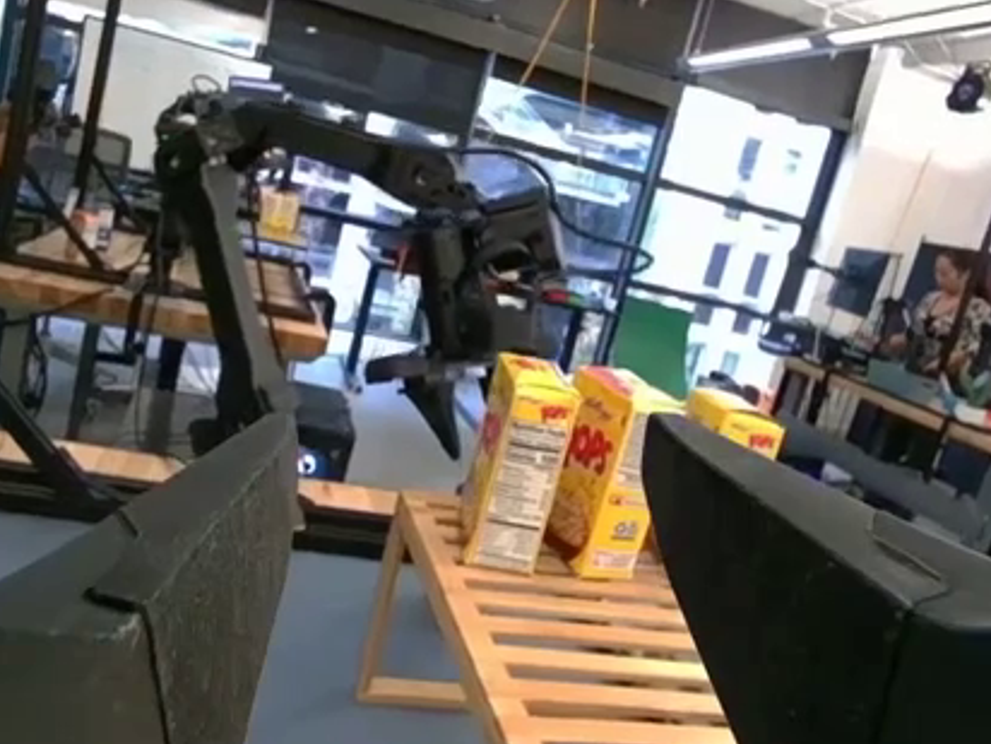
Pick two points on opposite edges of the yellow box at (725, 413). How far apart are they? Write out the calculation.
Real span ≈ 7.0 cm
Opposite edges: (689, 395), (779, 440)
Apparent span = √((779 − 689)² + (440 − 395)²) = 101 px
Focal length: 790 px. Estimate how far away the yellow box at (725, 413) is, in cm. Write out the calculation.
Depth = focal length × real span / apparent span = 790 × 7.0 / 101 = 54.8 cm
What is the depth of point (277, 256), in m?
2.413
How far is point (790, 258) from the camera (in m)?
4.928
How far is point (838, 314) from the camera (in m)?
4.145
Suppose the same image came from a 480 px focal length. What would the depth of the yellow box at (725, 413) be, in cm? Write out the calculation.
Depth = focal length × real span / apparent span = 480 × 7.0 / 101 = 33.3 cm
